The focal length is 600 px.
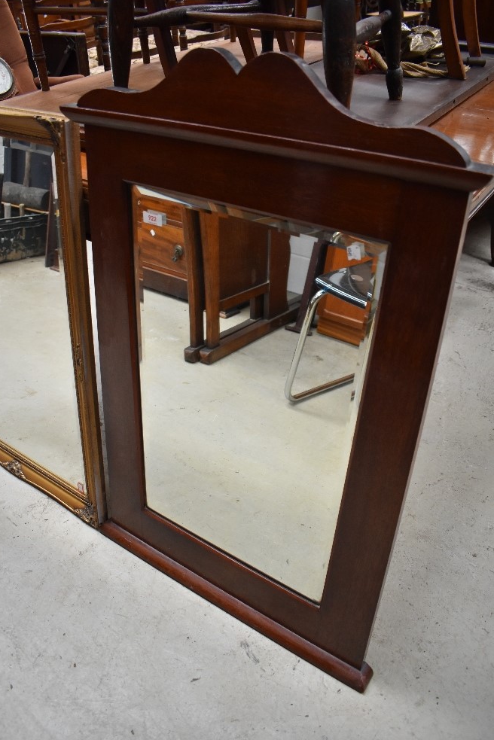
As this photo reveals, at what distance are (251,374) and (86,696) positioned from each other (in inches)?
24.6

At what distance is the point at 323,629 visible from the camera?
1084mm

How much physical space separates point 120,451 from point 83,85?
5.71 feet

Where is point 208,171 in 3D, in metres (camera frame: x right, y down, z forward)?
(-0.05, -0.29, 0.87)

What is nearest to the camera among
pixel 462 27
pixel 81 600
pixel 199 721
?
pixel 199 721

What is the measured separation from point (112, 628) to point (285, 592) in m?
0.34

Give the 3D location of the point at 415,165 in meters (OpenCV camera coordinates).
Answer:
(0.19, -0.23, 0.67)

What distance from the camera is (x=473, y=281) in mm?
2766

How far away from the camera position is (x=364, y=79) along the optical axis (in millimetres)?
1787

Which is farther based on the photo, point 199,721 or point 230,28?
point 230,28

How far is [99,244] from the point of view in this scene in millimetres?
1040

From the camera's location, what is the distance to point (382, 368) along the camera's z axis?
0.82 metres

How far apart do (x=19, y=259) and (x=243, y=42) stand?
113 centimetres

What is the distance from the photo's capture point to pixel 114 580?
125 centimetres

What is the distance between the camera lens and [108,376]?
117 centimetres

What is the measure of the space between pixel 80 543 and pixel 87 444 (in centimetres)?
24

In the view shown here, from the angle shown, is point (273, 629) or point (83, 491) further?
point (83, 491)

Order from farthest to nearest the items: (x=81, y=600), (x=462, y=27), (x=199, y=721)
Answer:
(x=462, y=27) > (x=81, y=600) > (x=199, y=721)

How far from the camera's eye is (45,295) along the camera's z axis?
121 centimetres

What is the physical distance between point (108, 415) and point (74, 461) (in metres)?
0.25

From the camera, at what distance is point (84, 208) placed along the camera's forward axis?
108 centimetres

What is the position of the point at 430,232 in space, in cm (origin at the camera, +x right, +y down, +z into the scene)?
(22, -16, 71)

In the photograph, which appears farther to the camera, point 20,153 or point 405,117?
point 405,117
